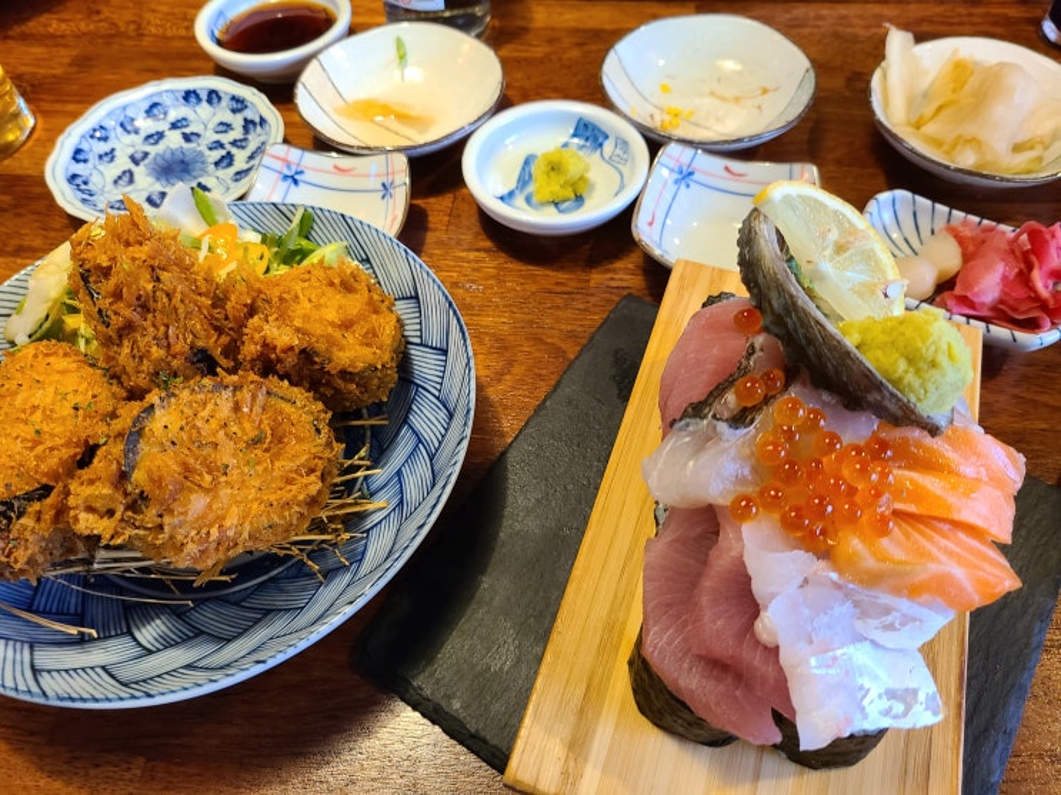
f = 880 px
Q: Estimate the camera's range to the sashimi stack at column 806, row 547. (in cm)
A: Roughly 23.1 cm.
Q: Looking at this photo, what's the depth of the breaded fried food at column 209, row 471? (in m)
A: Roughly 0.265 m.
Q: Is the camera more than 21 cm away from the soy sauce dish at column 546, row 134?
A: Yes.
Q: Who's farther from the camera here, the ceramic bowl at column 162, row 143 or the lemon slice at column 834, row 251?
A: The ceramic bowl.
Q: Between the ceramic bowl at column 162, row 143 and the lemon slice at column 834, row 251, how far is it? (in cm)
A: Roughly 36.4 cm.
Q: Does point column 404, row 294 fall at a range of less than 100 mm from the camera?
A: No.
